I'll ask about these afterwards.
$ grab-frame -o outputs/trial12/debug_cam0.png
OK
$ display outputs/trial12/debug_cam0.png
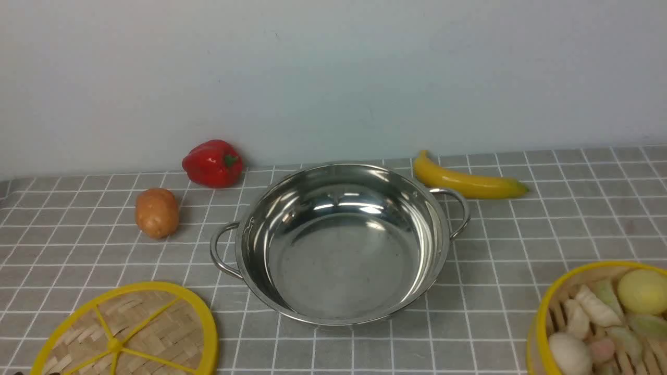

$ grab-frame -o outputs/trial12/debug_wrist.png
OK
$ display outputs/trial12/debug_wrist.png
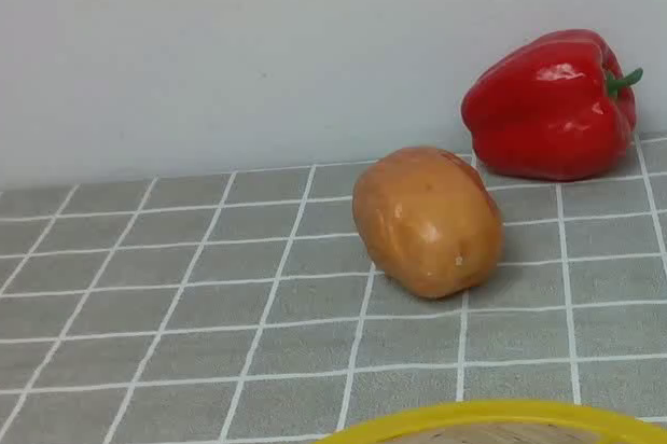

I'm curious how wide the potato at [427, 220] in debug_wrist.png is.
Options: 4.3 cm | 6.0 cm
6.0 cm
